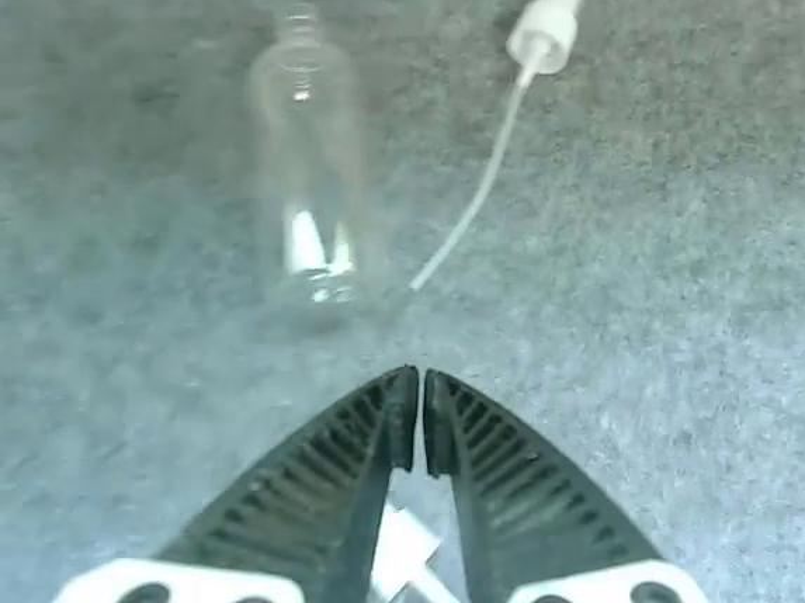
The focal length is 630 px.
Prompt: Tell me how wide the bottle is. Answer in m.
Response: About 0.040 metres.

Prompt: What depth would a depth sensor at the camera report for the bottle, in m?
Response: About 0.241 metres.

